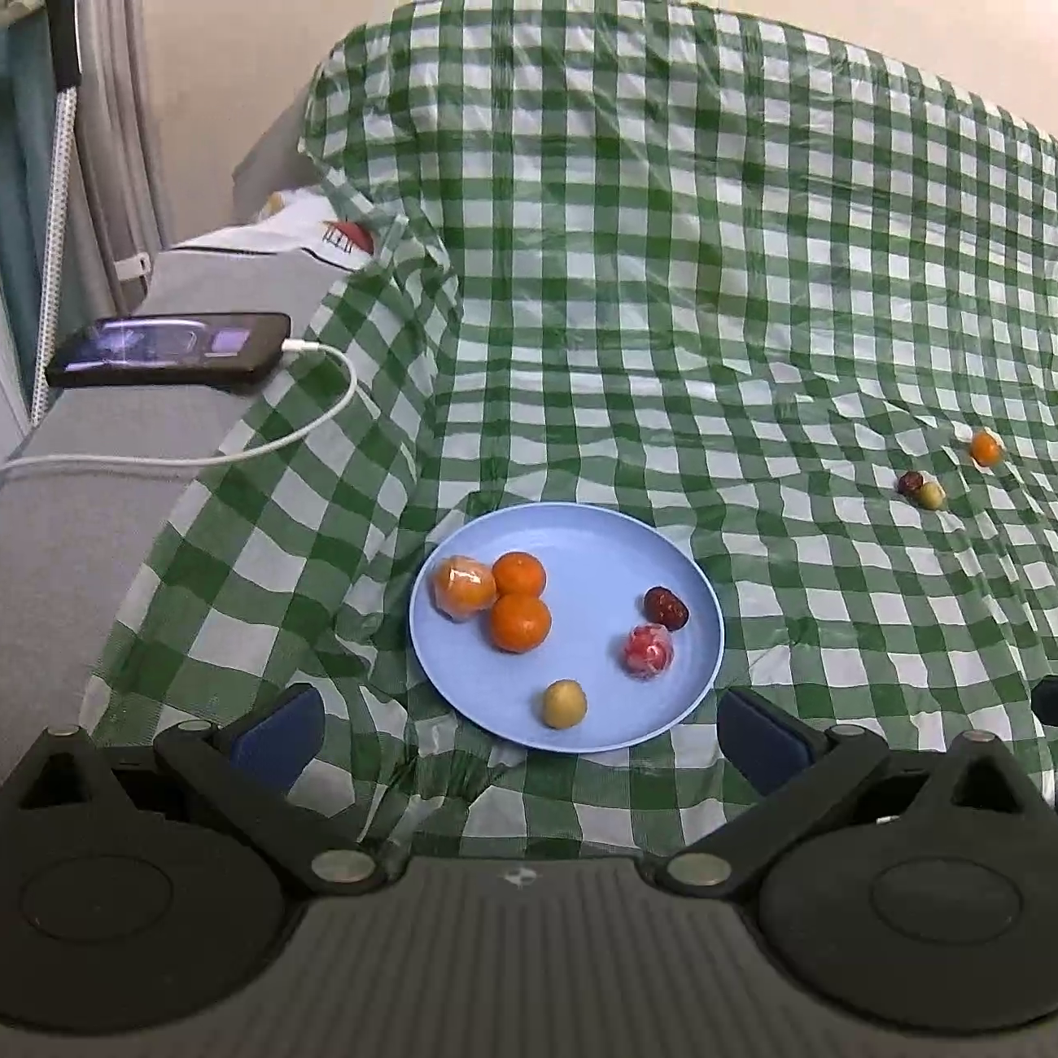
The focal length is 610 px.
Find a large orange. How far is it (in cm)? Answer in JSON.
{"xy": [518, 618], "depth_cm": 36.8}
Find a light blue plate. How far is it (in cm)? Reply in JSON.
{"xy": [599, 556], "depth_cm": 43.9}
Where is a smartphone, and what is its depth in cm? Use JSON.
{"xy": [224, 351], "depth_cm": 32.0}
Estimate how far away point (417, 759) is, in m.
0.305
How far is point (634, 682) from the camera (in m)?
0.367
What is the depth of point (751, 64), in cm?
51.5
